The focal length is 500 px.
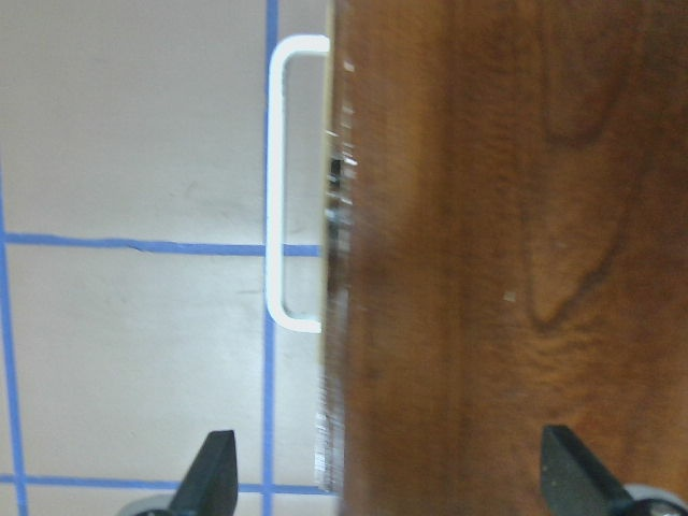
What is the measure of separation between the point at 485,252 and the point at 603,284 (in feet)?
0.21

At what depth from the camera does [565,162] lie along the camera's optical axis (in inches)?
9.52

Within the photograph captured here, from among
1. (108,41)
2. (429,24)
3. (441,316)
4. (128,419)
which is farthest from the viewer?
(128,419)

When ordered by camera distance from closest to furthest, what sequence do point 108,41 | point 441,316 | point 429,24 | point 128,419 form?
point 429,24
point 441,316
point 108,41
point 128,419

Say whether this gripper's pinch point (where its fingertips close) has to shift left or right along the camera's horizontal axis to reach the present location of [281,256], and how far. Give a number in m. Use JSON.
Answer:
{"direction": "left", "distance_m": 0.071}

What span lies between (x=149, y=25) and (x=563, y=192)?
35.0cm

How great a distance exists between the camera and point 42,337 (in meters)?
0.45

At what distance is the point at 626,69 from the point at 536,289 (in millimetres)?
113

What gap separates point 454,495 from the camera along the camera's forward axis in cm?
26.8

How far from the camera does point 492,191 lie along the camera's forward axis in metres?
0.24

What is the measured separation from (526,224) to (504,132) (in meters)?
0.05

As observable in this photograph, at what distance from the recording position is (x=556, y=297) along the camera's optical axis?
0.25 m

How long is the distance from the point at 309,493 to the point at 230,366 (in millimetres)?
150

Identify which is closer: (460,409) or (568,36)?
(568,36)

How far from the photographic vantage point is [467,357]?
256mm

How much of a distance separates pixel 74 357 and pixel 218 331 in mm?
132

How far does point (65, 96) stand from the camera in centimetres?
41.2

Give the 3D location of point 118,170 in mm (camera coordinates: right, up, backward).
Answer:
(-194, 76, -424)

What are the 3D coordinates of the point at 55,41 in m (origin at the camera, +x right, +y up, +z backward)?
(-0.238, 0.178, -0.405)

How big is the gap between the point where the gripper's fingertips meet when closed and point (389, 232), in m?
0.11

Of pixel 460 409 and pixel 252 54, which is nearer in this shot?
pixel 460 409

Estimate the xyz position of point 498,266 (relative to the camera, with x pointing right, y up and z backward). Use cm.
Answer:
(7.5, -0.3, -24.9)

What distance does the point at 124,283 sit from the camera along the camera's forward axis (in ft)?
1.45

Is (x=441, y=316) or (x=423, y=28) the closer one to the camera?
(x=423, y=28)

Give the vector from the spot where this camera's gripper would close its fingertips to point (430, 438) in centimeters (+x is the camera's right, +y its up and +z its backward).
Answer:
(3.2, -3.6, -10.3)

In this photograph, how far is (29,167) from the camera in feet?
1.38

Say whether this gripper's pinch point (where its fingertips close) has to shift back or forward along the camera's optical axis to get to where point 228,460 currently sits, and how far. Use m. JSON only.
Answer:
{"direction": "back", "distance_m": 0.024}
